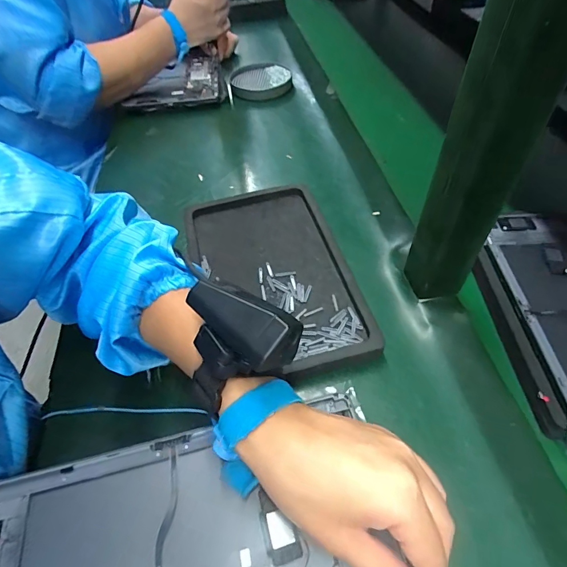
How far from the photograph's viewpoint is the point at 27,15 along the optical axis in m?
0.49

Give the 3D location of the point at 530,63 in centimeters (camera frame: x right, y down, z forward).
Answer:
(14.5, -12.9, 22.3)

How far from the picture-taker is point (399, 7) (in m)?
0.94

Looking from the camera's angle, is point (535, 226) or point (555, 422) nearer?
point (555, 422)

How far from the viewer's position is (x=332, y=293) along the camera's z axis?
1.248 feet

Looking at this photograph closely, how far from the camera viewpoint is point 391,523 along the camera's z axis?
183 mm

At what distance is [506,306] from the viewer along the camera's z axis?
0.36 meters

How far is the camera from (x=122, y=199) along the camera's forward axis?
0.990ft

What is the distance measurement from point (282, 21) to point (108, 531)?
98.9 centimetres

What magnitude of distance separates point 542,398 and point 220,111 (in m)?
0.59

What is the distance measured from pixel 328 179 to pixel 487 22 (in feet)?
0.98

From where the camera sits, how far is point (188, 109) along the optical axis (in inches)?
25.07

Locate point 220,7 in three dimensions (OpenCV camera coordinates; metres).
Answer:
(-0.105, -0.458, 0.635)

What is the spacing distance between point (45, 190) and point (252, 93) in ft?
1.63

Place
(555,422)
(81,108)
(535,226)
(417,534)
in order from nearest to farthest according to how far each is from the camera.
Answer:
(417,534) < (555,422) < (535,226) < (81,108)

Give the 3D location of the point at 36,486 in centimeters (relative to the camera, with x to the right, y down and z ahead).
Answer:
(-16.1, 13.2, 25.3)

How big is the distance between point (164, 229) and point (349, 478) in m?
0.21

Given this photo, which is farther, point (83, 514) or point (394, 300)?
point (394, 300)

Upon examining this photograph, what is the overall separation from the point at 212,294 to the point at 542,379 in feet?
0.91

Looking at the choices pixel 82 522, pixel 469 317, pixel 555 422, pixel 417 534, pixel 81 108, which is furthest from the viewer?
pixel 81 108

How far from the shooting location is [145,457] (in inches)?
10.27

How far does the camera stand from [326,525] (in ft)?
0.64

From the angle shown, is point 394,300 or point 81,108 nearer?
point 394,300
